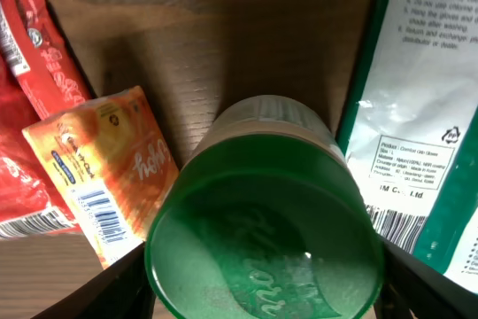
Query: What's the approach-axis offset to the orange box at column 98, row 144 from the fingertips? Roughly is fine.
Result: 0.03 m
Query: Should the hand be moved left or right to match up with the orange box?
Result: left
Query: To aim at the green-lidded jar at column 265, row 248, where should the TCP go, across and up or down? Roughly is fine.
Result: 0.00 m to the right, then 0.02 m up
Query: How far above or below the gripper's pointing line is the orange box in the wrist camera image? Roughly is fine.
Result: 0.03 m up
